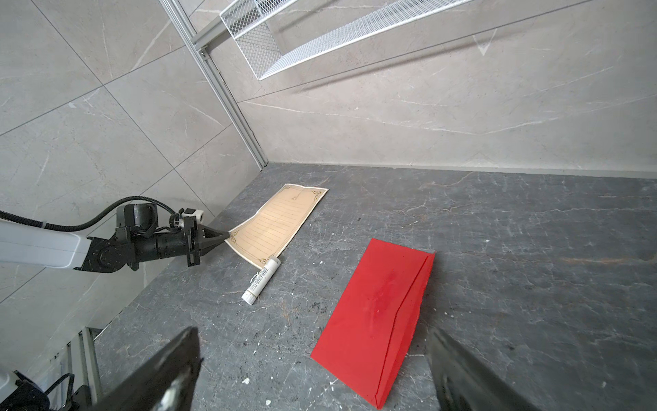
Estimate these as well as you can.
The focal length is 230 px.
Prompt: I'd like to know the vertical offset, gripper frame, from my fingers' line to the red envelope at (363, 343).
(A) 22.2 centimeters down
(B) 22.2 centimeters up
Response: A

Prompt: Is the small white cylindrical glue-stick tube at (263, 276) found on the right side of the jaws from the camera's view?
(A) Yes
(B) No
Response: B

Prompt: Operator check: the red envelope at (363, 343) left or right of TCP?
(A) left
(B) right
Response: B

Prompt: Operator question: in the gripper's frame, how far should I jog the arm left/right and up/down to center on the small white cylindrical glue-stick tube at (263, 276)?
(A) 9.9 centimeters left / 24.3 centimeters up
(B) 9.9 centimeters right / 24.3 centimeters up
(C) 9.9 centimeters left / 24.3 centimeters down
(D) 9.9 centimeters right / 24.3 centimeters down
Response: C

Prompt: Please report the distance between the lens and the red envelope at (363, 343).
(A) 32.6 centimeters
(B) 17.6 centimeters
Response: A

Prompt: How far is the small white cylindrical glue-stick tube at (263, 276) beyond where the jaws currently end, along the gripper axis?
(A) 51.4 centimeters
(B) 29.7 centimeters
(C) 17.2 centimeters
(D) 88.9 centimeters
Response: B

